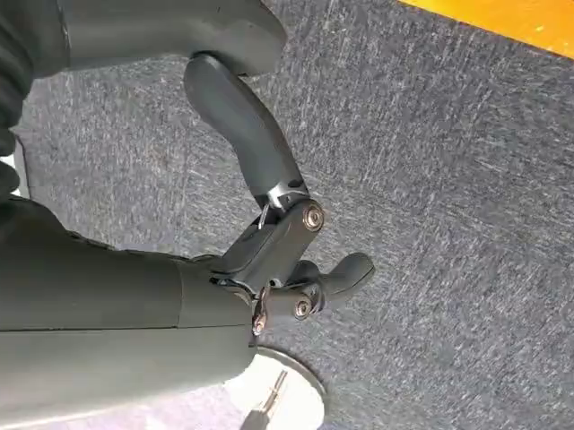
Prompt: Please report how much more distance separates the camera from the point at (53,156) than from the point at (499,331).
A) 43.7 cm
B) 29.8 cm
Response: B) 29.8 cm

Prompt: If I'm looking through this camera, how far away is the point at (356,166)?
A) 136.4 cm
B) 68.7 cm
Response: B) 68.7 cm

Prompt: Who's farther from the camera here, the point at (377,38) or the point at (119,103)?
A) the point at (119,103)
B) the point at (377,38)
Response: A) the point at (119,103)

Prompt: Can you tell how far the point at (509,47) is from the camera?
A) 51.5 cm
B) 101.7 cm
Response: A) 51.5 cm

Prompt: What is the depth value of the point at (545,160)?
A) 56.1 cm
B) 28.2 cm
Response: A) 56.1 cm

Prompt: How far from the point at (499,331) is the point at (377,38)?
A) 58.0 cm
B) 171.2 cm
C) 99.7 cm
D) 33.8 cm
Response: A) 58.0 cm

